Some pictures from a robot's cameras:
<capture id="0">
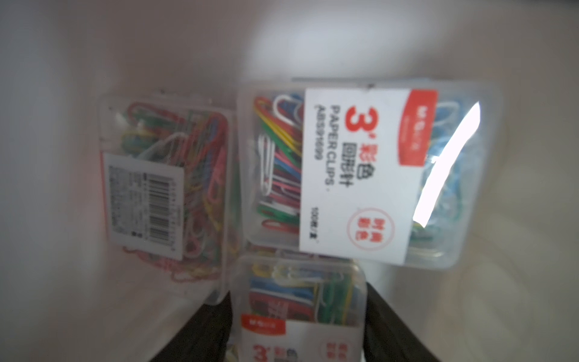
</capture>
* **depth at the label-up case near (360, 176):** 5 cm
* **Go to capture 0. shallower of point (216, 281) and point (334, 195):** point (334, 195)
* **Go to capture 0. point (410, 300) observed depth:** 9 cm
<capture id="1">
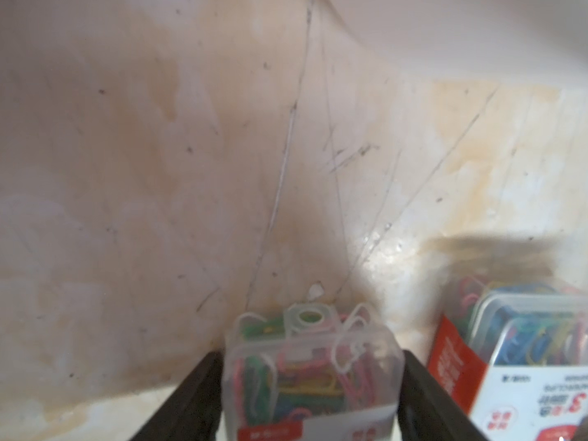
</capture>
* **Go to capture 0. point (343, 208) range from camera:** 6 cm
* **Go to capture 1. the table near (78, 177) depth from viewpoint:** 8 cm
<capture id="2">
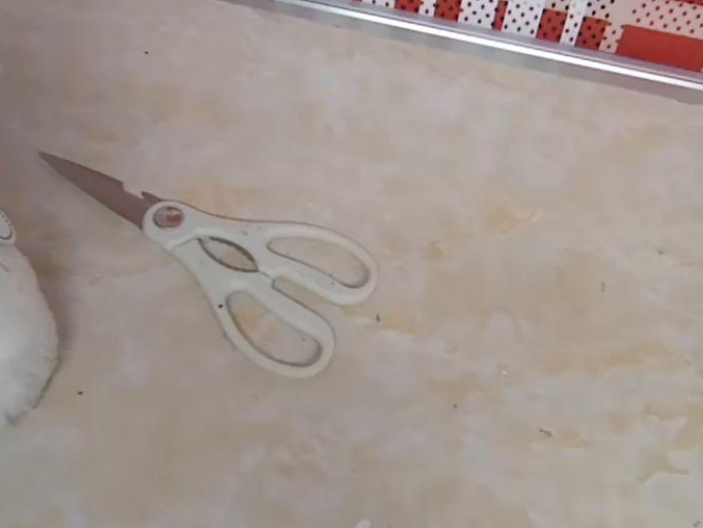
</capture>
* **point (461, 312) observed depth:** 37 cm
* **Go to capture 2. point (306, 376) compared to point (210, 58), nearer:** point (306, 376)
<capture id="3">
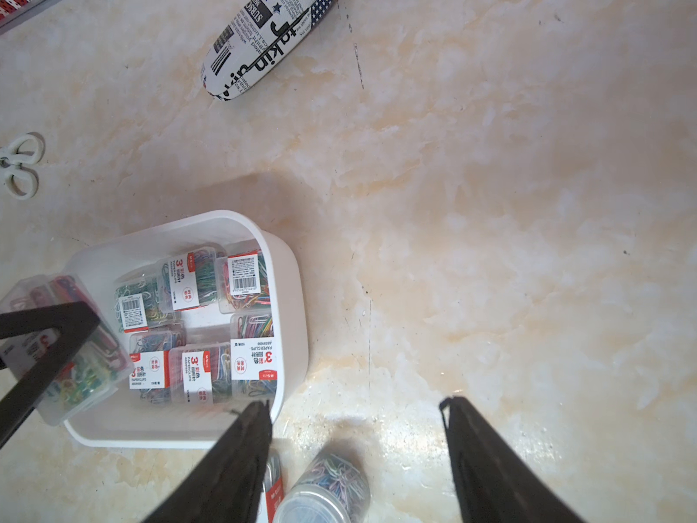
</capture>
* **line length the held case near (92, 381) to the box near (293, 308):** 13 cm
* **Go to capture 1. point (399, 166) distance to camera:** 9 cm
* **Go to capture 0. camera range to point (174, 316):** 13 cm
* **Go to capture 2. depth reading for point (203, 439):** 32 cm
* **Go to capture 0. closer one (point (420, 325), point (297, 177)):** point (297, 177)
